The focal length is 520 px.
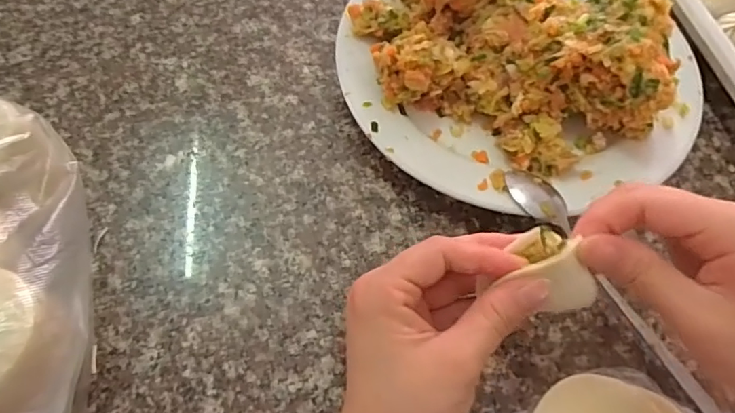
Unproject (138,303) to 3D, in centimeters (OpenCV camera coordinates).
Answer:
(-14.5, 6.1, 31.7)

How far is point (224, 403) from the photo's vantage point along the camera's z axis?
301 millimetres

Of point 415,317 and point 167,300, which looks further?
point 167,300

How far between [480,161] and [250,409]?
213 mm

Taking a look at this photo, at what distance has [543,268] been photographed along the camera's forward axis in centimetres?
25.3

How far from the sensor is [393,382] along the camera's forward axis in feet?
0.763

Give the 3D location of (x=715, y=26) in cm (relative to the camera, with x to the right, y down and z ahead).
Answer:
(23.6, -12.6, 38.4)

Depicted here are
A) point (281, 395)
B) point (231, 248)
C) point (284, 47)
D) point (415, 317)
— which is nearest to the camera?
point (415, 317)

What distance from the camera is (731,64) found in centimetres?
37.2

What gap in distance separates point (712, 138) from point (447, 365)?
0.941 feet

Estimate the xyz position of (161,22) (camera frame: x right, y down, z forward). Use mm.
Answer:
(-175, -156, 407)

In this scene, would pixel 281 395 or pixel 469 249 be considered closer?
pixel 469 249

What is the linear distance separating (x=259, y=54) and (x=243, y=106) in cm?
5.1

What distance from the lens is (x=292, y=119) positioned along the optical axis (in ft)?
1.247

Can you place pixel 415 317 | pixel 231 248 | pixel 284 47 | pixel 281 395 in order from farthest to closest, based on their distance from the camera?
pixel 284 47 → pixel 231 248 → pixel 281 395 → pixel 415 317

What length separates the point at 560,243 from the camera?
0.846ft

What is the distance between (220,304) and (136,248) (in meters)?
0.069

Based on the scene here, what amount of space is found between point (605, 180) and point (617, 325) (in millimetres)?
89

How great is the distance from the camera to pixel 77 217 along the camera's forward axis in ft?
0.995

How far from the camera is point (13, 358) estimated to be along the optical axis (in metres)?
0.230

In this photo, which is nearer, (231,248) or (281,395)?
(281,395)

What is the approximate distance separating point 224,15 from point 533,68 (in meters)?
0.247

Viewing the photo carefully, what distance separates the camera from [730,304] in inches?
9.29
